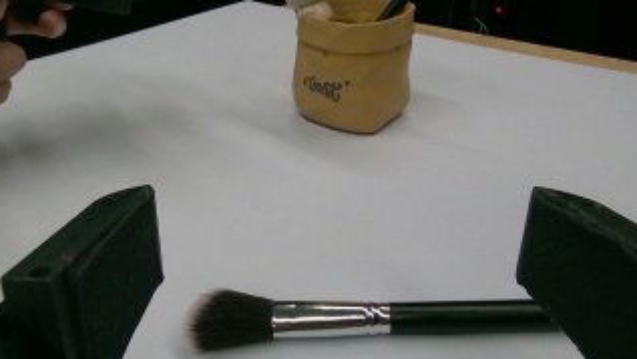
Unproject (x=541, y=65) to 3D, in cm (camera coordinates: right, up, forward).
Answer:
(19.9, 10.3, 40.1)

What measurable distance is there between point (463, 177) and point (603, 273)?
0.190m

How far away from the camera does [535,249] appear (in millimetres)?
95

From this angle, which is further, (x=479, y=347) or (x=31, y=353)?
(x=479, y=347)

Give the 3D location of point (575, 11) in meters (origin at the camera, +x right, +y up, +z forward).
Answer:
(0.875, 0.575, 1.533)

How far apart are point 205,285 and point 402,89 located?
192 mm

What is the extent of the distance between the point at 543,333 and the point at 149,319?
160 millimetres

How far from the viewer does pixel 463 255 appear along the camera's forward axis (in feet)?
0.683

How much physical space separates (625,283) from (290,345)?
0.410ft

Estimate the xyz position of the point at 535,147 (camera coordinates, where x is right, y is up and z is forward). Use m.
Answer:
(0.139, 0.020, 0.286)

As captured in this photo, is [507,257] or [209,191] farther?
[209,191]

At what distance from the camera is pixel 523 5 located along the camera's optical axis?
175.6 cm

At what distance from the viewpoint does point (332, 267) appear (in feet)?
0.671

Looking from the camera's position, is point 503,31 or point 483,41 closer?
point 483,41

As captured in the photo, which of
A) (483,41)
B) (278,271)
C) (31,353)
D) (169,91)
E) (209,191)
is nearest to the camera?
(31,353)

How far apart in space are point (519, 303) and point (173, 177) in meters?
0.205

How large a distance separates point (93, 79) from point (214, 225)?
277 mm

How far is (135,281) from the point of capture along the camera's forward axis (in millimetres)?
82

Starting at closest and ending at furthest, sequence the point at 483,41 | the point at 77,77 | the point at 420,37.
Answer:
the point at 77,77 → the point at 420,37 → the point at 483,41

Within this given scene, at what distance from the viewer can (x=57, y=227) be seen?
23.7cm

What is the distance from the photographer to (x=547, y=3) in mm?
1645

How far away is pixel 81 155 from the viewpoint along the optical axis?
0.300m

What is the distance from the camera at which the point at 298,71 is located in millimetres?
312
